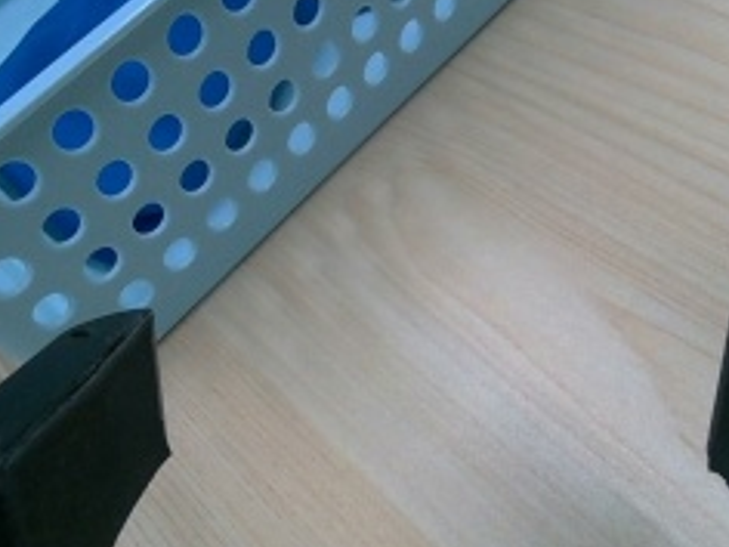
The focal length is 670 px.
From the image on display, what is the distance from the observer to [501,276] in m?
0.174

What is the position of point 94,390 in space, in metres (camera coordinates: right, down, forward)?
(-0.031, 0.013, 0.076)

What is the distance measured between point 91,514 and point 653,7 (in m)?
0.211

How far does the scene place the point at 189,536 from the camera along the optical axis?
158mm

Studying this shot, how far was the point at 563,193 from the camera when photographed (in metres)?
0.183

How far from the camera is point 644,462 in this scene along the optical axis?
144mm

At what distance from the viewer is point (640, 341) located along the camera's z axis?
15.7 centimetres

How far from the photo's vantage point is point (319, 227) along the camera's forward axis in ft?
0.643

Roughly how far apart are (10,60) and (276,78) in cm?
13.3

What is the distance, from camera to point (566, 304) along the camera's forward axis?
166 millimetres

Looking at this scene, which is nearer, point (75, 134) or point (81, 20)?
point (75, 134)

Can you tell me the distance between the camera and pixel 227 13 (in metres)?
0.144

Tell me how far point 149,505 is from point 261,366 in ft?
0.143

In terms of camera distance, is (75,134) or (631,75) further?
(631,75)

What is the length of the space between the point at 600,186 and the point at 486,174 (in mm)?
31

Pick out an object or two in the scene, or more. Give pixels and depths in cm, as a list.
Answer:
- basket wall [183, 125]: 15.2 cm
- cloth [81, 10]: 23.0 cm

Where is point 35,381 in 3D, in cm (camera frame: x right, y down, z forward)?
(-3.6, 1.2, 7.4)

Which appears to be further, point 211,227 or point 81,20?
point 81,20
